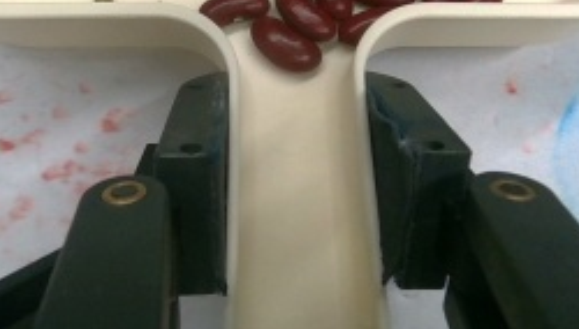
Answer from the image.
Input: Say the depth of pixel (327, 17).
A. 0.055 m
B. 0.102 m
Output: B. 0.102 m
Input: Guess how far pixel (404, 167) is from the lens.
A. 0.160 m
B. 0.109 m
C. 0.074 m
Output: C. 0.074 m
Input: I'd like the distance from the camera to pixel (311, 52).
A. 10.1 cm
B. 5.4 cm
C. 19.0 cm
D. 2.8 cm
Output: A. 10.1 cm
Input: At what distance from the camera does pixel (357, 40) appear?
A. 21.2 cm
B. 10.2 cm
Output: B. 10.2 cm
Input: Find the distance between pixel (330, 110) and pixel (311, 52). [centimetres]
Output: 1.2 cm.
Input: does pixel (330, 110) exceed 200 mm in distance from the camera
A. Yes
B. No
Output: B. No
